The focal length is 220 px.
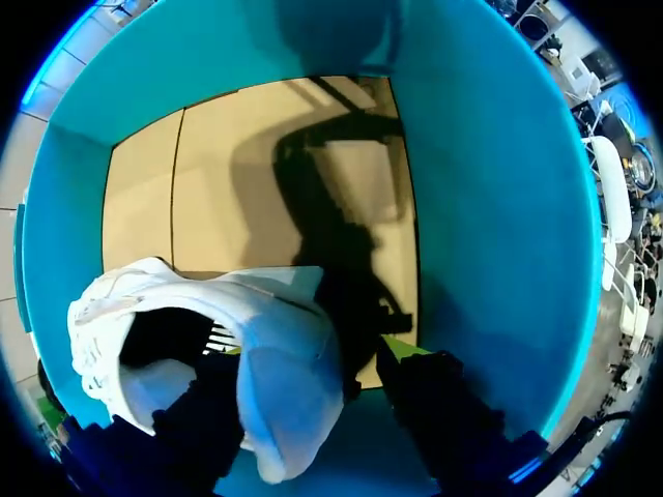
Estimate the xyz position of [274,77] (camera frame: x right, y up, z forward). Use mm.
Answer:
(-52, 165, 150)

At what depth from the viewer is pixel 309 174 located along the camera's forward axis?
6.26 inches

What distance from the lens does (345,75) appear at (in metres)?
0.155

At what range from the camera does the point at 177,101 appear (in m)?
0.144

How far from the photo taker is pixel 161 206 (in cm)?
16.1

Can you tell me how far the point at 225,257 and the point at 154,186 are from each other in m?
0.116

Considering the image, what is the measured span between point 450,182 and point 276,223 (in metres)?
0.122

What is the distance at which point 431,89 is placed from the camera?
0.095 meters

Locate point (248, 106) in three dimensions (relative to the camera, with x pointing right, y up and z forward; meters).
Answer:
(-0.075, 0.137, 0.159)

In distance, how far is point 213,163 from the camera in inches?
6.29

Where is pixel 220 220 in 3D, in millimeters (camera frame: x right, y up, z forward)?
(-88, 27, 160)

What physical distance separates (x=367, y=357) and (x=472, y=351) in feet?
0.296

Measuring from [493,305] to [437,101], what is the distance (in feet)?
0.374

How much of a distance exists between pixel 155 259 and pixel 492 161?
0.243 metres

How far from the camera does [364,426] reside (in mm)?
117

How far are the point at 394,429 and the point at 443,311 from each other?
89mm

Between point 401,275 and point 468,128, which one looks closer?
point 468,128

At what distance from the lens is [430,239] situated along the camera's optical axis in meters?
0.139

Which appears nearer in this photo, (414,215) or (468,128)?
(468,128)

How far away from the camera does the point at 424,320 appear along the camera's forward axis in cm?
15.3
